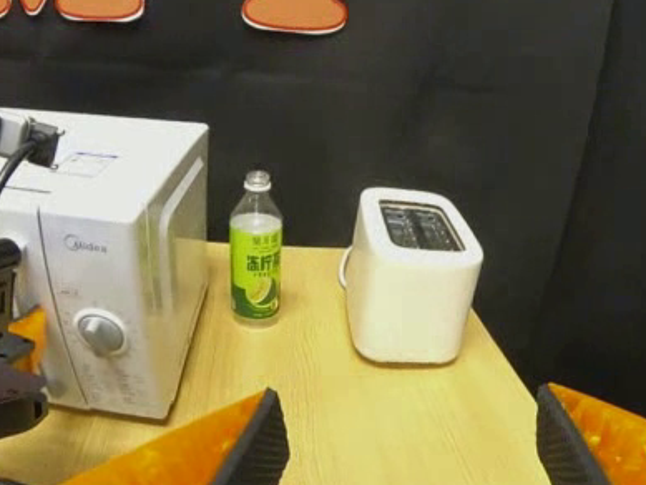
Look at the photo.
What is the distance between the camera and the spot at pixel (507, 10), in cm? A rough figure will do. Around 74 cm.
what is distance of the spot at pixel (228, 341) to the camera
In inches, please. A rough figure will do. 24 in from the camera.
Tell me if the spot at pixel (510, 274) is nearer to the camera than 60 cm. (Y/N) N.
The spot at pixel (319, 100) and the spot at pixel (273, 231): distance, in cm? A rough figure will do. Approximately 31 cm.
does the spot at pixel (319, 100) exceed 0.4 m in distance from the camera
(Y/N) Y.
